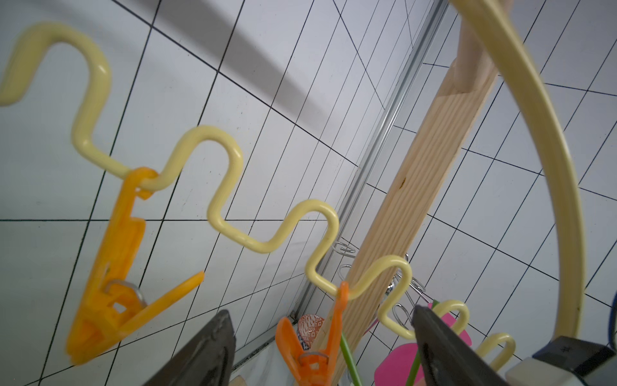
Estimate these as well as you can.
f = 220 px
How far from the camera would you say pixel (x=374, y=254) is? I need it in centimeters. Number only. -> 25.1
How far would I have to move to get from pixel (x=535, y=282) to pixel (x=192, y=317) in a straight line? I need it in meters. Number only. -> 0.631
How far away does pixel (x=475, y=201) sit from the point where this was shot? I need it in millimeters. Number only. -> 487
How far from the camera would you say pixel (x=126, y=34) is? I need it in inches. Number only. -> 6.1
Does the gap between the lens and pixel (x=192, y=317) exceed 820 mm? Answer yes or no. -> no
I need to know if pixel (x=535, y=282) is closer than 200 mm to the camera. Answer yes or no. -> no
